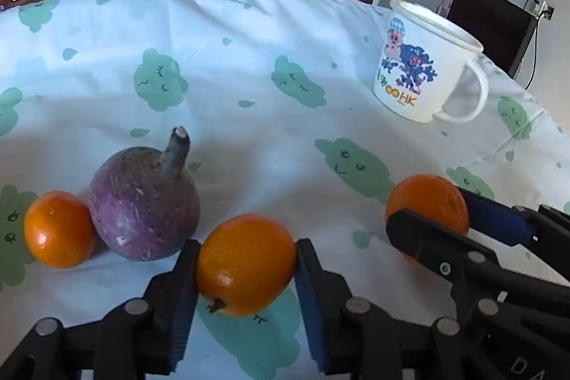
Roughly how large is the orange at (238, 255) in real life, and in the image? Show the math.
True span ≈ 3.2 cm
Endpoints: (213, 230), (278, 295)
Span in the image = √((278 − 213)² + (295 − 230)²) = 92 px
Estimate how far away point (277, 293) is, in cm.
10.1
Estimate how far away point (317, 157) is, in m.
0.20
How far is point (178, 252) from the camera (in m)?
0.14
